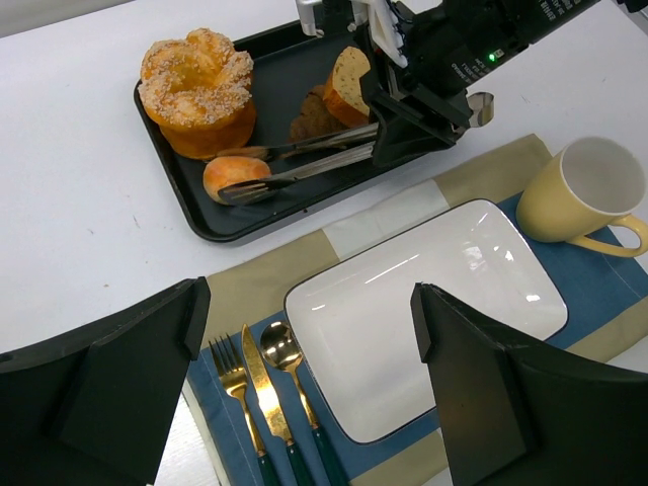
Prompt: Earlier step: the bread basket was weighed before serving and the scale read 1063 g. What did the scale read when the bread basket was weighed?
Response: 1063 g

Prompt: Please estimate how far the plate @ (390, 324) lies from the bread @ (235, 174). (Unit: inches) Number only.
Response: 8.4

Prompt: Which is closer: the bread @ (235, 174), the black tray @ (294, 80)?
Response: bread

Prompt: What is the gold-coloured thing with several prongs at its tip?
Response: A fork

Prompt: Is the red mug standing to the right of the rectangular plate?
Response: The mug to the right of the plate is yellow, not red.

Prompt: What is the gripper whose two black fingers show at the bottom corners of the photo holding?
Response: Nothing is visible between those two fingers, so it appears to be empty.

